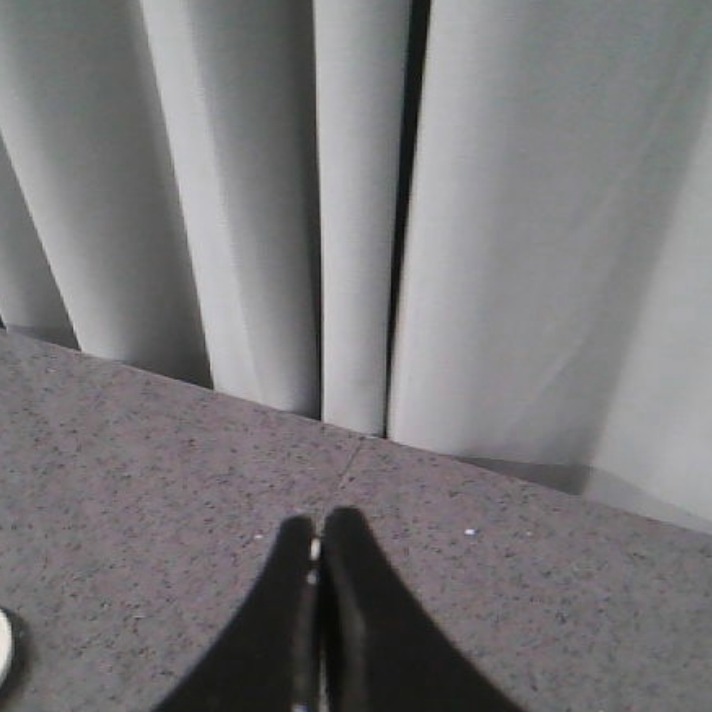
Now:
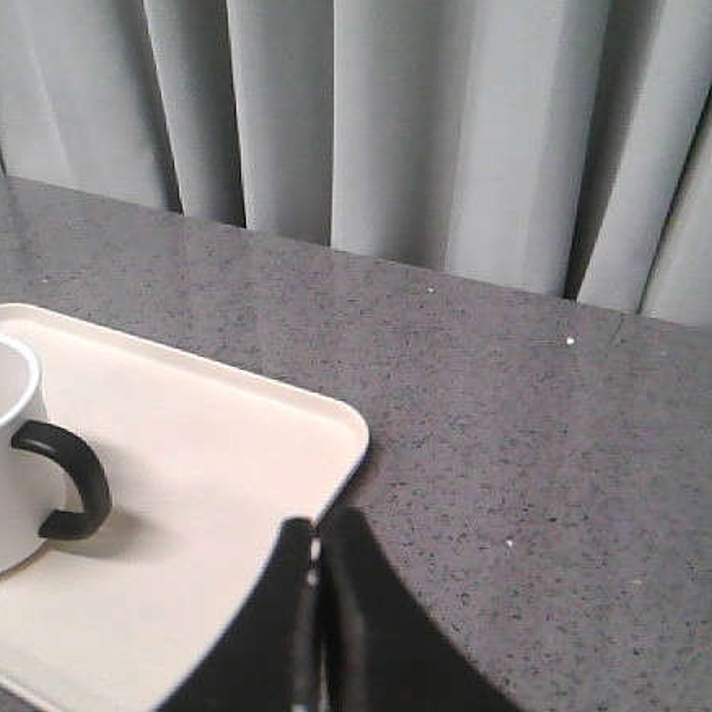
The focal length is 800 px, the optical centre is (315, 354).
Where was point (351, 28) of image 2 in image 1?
[22, 139]
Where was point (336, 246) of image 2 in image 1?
[84, 350]
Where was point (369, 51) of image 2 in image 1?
[49, 162]
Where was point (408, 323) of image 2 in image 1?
[126, 462]
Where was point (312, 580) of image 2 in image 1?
on the gripper
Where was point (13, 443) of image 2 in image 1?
out of view
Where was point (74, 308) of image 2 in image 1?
out of view
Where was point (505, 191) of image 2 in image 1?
[224, 310]
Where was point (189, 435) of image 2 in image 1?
out of view
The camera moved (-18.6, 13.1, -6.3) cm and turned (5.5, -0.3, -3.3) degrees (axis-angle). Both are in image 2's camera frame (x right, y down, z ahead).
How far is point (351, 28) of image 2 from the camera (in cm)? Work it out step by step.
Same point in image 1: (22, 139)
Lens distortion: small
Corrected for the turn = (22, 139) rotated by (-5.5, 0.3, 3.3) degrees = (43, 204)
Parallax in x = 43 - 351 = -308 px
Pixels from centre = 43 - 315 = -272 px
Depth = (focal length · move right - pixels from centre · move ahead) / parallax = (800 · (-18.6) - (-272) · (-6.3)) / (-308) = (-14880 - 1713.6) / (-308) = -16593.6 / (-308) = 53.9 cm
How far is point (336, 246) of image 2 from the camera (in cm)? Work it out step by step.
Same point in image 1: (84, 350)
Lens distortion: small
Corrected for the turn = (84, 350) rotated by (-5.5, 0.3, 3.3) degrees = (86, 414)
Parallax in x = 86 - 336 = -250 px
Pixels from centre = 86 - 315 = -229 px
Depth = (focal length · move right - pixels from centre · move ahead) / parallax = (800 · (-18.6) - (-229) · (-6.3)) / (-250) = (-14880 - 1442.7) / (-250) = -16322.7 / (-250) = 65.3 cm
